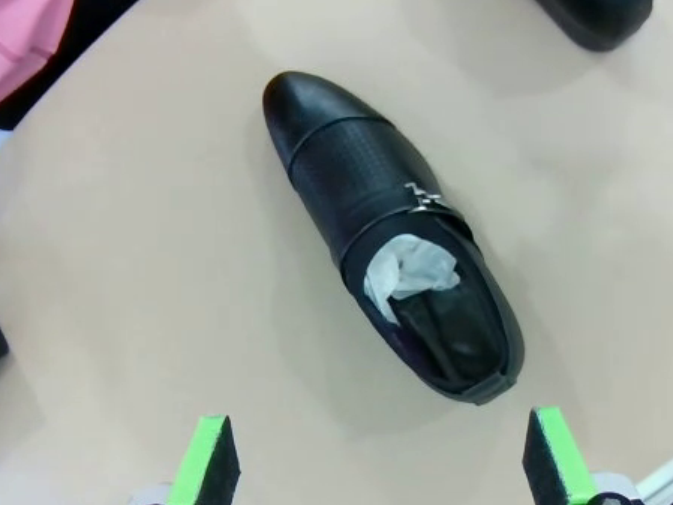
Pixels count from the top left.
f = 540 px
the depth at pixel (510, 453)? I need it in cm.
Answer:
~37.5cm
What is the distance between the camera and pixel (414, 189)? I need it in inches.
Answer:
~12.7in
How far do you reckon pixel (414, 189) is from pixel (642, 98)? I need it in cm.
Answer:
~20.4cm
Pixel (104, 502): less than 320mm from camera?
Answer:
nope
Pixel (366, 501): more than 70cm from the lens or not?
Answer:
nope
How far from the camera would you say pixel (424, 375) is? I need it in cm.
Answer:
~32.1cm
